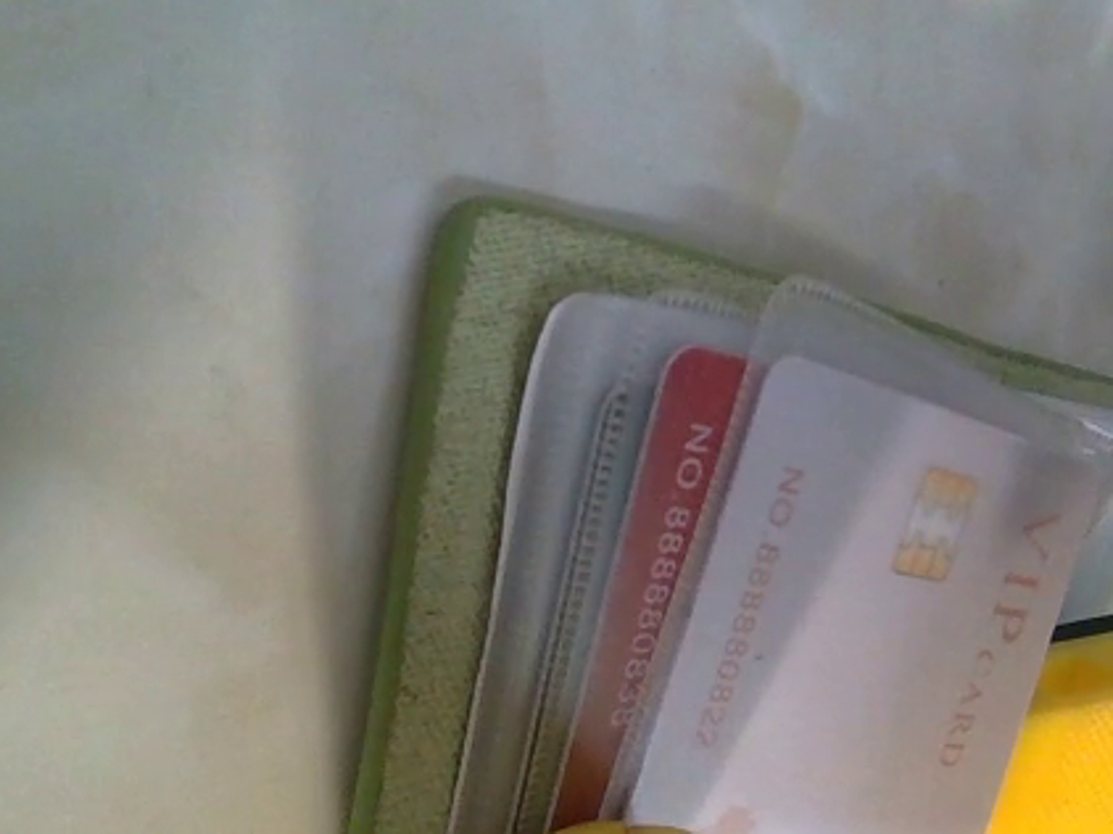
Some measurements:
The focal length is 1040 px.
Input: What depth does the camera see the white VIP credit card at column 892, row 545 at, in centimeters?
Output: 10.1
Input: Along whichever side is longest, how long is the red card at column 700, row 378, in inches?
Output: 1.7
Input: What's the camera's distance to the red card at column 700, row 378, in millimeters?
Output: 84
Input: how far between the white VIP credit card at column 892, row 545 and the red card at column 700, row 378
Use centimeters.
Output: 3.0
